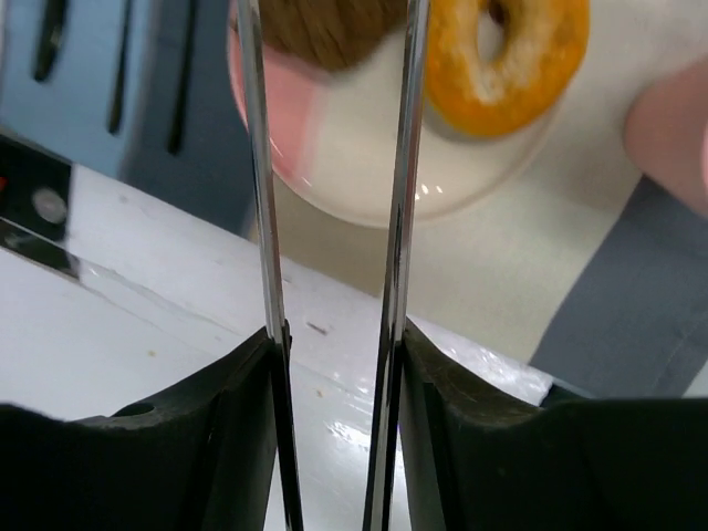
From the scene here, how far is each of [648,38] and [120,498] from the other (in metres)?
0.30

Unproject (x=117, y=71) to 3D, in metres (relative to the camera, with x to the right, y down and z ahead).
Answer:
(-0.175, -0.145, 0.318)

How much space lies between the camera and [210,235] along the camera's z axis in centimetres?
34.3

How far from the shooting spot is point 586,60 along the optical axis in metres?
0.24

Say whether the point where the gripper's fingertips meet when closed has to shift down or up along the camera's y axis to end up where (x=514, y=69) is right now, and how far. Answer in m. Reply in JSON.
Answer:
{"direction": "up", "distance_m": 0.120}

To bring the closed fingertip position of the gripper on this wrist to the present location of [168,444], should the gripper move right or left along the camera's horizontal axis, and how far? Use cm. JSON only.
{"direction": "left", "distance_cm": 1.7}

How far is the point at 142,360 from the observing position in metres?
0.41

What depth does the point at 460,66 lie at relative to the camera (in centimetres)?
22.0

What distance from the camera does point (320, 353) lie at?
1.152ft

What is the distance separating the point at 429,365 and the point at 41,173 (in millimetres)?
403

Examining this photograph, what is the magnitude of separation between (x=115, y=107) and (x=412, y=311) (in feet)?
0.89

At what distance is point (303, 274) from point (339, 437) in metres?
0.15

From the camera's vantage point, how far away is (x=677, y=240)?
0.26m

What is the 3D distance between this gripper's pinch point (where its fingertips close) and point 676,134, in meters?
0.15

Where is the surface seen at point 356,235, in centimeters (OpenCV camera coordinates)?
(0.0, -2.4, 31.0)

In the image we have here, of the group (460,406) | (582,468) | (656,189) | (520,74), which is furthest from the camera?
(656,189)

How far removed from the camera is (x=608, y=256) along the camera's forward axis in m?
0.27

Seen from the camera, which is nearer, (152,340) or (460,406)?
(460,406)

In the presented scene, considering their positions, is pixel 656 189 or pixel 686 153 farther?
pixel 656 189

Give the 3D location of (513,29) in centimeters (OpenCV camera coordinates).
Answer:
(8.0, -12.2, 22.0)

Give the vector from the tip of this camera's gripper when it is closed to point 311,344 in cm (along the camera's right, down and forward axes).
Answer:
(-3.1, 4.1, 20.1)

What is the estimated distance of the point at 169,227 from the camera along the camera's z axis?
351 mm

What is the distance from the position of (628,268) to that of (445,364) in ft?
0.75

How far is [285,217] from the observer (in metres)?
0.32

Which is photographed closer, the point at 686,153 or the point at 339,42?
the point at 686,153

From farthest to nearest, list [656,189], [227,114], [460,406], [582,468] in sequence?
[227,114] > [656,189] > [460,406] > [582,468]

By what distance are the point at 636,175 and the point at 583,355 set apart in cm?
12.1
